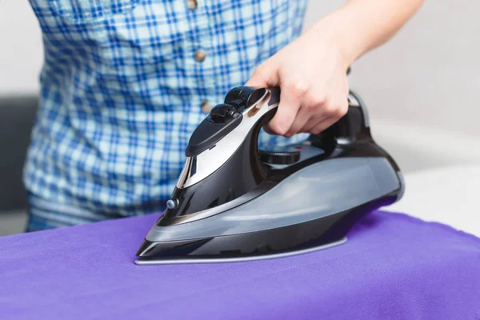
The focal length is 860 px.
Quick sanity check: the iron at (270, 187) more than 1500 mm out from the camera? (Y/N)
N

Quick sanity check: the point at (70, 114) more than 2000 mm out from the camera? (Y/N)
N

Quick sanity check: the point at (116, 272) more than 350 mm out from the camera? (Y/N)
Y

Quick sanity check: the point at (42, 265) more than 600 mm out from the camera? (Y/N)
Y

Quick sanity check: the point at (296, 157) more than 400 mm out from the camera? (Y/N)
Y

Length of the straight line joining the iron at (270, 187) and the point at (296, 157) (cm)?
6.8

